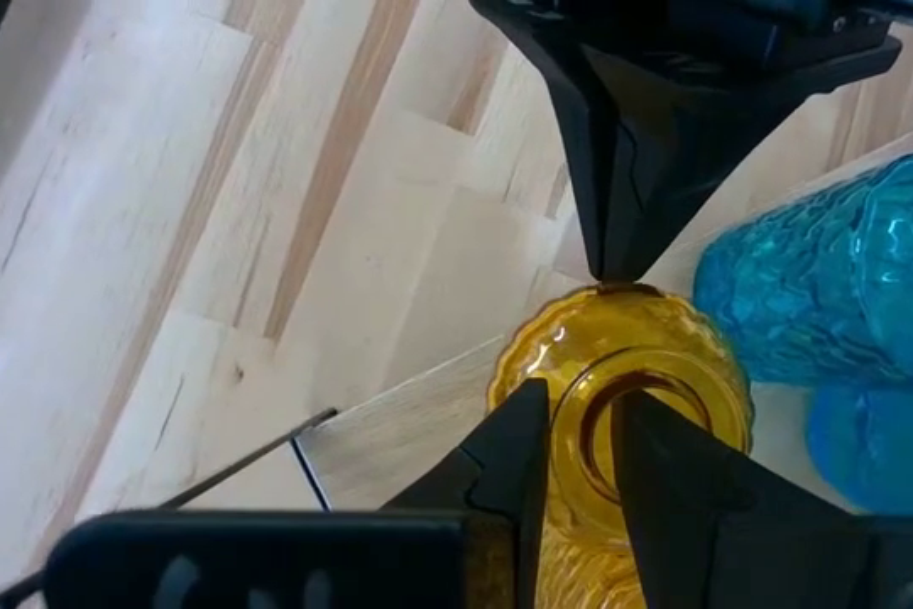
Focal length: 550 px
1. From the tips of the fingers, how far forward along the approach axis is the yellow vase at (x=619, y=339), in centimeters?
0.7 cm.
